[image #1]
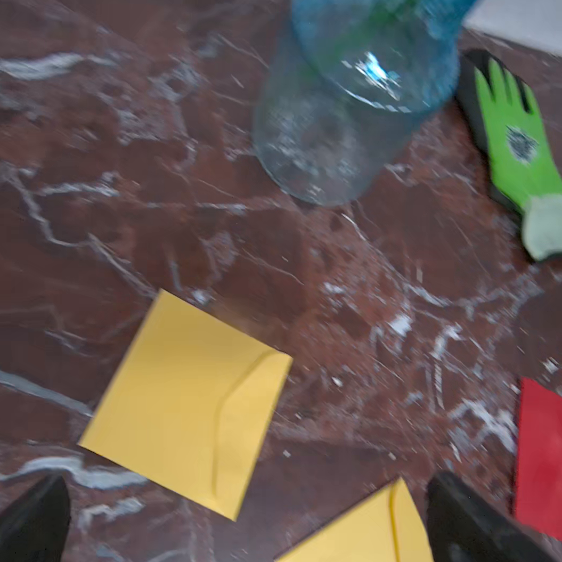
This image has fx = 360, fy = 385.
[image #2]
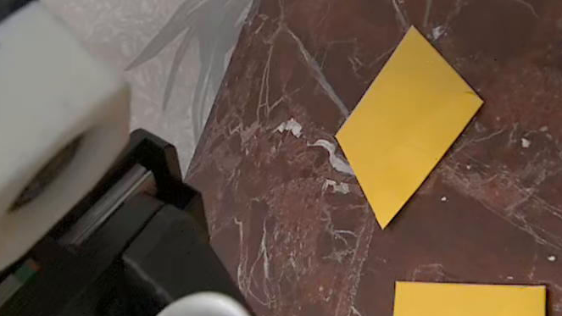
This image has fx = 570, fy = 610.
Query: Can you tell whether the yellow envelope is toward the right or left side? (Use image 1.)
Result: left
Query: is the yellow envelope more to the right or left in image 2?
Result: right
